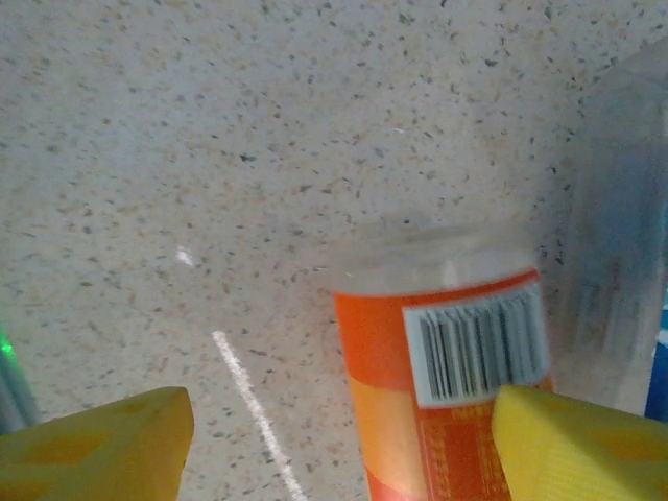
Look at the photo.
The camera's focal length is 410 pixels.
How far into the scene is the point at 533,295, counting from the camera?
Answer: 0.099m
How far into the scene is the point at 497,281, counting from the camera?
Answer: 0.095m
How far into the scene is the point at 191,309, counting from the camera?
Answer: 0.167m
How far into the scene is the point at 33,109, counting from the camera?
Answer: 0.174m
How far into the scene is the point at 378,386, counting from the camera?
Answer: 0.098m
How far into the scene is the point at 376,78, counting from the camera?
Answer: 0.154m
